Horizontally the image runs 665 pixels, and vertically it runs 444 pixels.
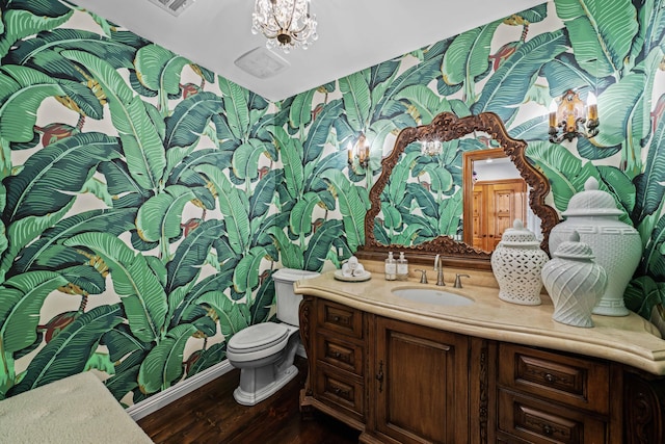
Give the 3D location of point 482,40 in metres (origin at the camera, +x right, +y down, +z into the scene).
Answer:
(0.95, -1.15, 1.59)

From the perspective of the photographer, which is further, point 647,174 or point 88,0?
point 88,0

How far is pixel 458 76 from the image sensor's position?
65.7 inches

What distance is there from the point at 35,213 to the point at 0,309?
48 centimetres

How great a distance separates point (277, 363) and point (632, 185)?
247 cm

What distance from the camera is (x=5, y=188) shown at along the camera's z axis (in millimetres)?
1234

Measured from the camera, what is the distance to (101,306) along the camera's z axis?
4.95 ft

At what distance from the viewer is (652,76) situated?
115 cm

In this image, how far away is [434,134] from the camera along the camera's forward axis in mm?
1742

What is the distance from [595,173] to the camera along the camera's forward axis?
131cm

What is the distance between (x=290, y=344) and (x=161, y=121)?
1.95m

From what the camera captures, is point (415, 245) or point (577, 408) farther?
point (415, 245)

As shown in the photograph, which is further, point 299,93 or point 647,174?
point 299,93

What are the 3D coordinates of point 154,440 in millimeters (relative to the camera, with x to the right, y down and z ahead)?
(-1053, 1289, 1485)

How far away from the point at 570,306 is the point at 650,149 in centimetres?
84

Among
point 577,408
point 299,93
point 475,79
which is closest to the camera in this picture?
point 577,408

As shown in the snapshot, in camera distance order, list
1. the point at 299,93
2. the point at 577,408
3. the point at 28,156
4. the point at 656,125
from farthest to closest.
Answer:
the point at 299,93 > the point at 28,156 > the point at 656,125 > the point at 577,408

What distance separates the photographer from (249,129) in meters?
2.33

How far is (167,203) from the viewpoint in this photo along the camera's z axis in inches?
70.5

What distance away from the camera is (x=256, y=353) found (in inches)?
69.4

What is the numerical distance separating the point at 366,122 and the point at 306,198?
86 cm

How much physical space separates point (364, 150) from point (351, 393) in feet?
5.49

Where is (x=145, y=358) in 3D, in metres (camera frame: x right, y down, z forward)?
(-1.24, 0.91, 1.67)
